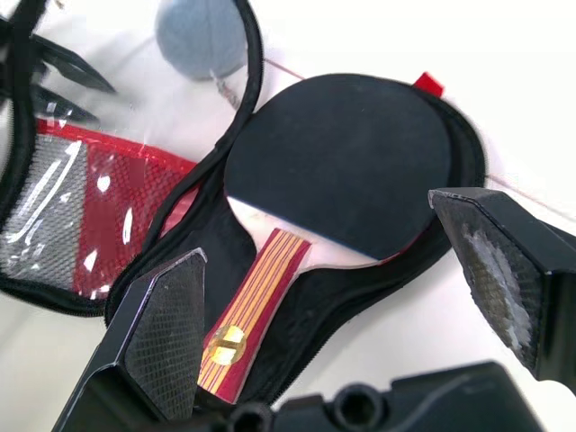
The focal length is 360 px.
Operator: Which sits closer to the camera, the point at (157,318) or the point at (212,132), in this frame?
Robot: the point at (157,318)
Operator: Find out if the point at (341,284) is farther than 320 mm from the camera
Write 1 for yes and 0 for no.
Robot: 0
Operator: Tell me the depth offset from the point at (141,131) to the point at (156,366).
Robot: approximately -201 mm
